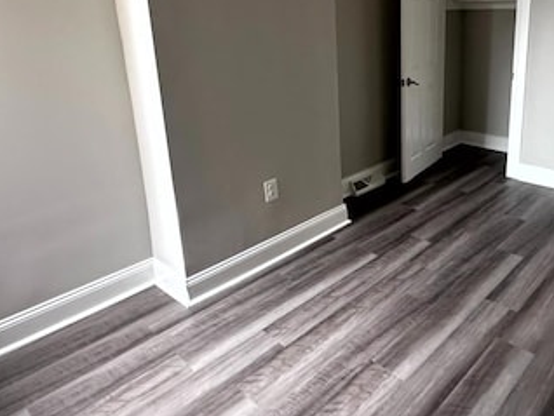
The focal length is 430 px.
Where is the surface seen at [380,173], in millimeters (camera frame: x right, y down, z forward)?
(926, -310, 3659)

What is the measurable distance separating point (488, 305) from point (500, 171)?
1915 mm

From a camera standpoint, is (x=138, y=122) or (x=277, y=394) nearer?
(x=277, y=394)

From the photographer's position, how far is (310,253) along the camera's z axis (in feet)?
9.07

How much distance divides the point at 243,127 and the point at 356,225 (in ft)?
3.70

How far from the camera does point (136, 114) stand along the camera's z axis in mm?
2284

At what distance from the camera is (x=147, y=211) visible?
2528 mm

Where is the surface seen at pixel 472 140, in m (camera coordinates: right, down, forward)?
(2.09, -0.71, 4.21)

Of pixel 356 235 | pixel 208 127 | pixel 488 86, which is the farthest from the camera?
pixel 488 86

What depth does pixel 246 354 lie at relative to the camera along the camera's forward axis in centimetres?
209

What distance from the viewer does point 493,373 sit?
174cm

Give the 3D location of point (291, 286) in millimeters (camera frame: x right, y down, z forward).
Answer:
(117, 400, 2484)

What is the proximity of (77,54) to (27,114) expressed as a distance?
33 centimetres

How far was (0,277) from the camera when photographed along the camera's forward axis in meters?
2.23

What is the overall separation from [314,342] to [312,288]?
1.31 ft

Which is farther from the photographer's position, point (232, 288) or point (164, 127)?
point (232, 288)

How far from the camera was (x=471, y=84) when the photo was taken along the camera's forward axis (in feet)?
13.1

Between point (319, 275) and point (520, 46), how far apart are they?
2376 millimetres

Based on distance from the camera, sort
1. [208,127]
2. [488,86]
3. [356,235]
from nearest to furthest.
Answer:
[208,127]
[356,235]
[488,86]

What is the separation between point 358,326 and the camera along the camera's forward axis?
2.12 meters

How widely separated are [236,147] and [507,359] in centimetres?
163

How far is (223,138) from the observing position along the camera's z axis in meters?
2.31
